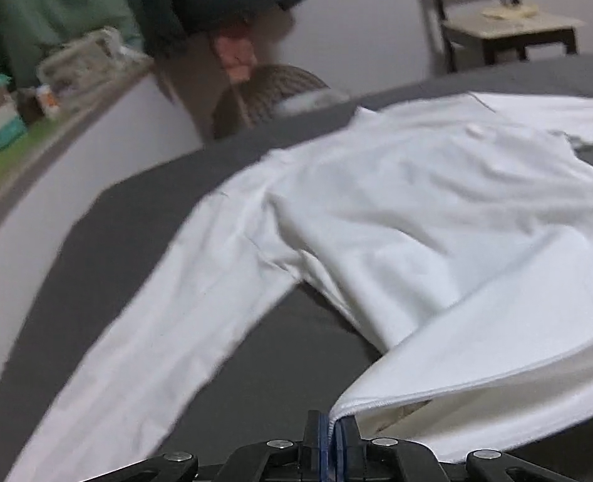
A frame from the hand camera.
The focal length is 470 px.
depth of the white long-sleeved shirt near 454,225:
396 millimetres.
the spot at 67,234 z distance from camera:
700 millimetres.
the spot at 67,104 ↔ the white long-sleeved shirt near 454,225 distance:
1164 millimetres.
